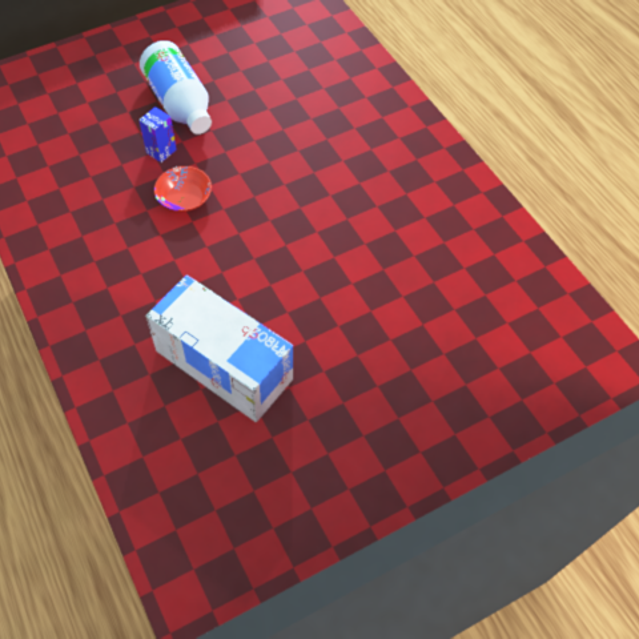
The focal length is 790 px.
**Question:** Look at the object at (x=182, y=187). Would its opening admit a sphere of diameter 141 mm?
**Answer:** nope

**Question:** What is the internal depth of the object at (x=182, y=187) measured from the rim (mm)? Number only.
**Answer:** 18

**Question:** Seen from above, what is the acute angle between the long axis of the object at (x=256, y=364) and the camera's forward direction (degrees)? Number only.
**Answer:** 57

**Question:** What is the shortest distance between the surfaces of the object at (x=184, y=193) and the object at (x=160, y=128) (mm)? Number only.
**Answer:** 34

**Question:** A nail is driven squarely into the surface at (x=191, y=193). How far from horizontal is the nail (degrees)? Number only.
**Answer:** 90

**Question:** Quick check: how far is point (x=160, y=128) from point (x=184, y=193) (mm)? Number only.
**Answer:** 88

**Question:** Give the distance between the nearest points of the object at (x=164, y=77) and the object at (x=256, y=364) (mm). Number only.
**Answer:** 270

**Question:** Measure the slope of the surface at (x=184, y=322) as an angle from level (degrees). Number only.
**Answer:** 0

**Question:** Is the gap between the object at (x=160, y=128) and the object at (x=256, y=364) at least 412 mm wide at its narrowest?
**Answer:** nope

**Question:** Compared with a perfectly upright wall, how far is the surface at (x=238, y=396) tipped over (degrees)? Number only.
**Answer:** 0

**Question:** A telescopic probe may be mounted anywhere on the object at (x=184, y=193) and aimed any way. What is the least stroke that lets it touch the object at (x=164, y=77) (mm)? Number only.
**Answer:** 57

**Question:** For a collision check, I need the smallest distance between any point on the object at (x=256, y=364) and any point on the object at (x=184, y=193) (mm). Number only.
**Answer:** 141

